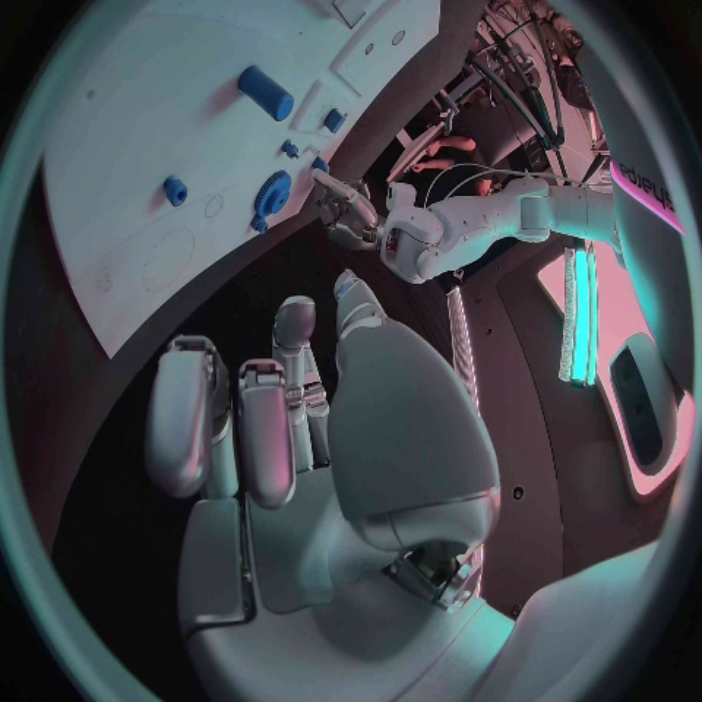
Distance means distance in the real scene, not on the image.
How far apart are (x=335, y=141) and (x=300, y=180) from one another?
0.08 metres

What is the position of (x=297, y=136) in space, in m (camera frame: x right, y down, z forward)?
(-0.058, -0.208, 0.181)

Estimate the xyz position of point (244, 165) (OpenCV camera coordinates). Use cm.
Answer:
(-10.2, -15.0, 15.1)

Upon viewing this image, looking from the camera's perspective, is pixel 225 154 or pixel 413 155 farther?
pixel 413 155

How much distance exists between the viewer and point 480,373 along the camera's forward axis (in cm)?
157.0

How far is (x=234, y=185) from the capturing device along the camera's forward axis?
15.9cm

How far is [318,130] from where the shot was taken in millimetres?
191

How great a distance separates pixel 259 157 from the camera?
0.520 ft

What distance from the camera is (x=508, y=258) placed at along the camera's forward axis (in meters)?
1.95

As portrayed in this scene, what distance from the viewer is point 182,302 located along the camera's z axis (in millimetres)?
212

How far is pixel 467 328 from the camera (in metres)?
2.00

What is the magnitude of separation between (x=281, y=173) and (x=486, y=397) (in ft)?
5.95

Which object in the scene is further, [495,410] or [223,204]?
[495,410]

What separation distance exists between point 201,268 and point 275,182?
5.12 inches

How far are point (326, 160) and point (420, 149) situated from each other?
1.50 metres

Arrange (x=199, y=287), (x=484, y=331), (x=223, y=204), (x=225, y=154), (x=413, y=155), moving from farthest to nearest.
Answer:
(x=484, y=331) > (x=413, y=155) > (x=199, y=287) > (x=223, y=204) > (x=225, y=154)

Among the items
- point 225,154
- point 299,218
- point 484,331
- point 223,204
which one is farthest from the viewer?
point 484,331

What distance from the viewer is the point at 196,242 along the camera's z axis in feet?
0.54

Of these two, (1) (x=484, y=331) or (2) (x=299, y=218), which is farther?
(1) (x=484, y=331)

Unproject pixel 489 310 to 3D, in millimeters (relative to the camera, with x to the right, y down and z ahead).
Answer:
(1595, -360, 1839)

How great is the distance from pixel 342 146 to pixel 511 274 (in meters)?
2.51

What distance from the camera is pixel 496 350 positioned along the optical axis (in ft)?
5.05

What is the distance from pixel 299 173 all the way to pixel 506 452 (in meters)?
1.65
